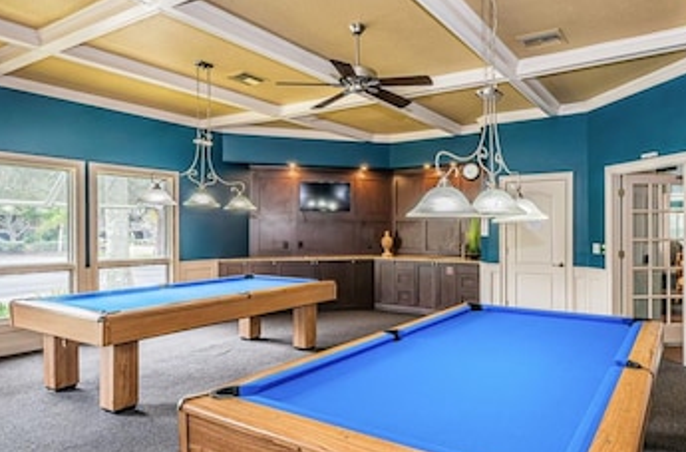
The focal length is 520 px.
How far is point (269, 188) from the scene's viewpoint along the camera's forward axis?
8.52 metres

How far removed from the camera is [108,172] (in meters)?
6.63

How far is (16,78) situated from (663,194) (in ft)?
22.1

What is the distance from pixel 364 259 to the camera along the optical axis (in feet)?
27.5

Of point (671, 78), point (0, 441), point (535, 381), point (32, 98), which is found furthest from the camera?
point (32, 98)

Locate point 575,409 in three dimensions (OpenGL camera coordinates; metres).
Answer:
(0.73, -0.57, -1.47)

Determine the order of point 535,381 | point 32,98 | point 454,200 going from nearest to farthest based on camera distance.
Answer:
1. point 535,381
2. point 454,200
3. point 32,98

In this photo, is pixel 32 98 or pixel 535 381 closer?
pixel 535 381

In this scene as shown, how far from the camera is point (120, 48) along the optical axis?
5.03m

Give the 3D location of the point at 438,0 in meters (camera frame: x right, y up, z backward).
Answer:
(0.64, 1.41, -3.45)

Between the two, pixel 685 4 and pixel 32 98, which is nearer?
pixel 685 4

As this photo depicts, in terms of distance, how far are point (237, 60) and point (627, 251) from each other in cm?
436

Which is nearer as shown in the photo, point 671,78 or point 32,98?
point 671,78

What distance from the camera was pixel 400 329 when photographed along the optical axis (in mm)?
2634

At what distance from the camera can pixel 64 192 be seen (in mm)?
6333

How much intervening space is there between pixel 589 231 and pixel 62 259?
5.97 m

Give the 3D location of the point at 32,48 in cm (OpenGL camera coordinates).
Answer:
(-237, 134, -466)

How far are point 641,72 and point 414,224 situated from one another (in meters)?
4.33

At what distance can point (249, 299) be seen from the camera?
4.55m

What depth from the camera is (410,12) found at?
387 cm

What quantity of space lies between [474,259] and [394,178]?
85.0 inches

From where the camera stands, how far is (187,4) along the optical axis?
3798 millimetres

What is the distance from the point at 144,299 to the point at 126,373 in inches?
31.5
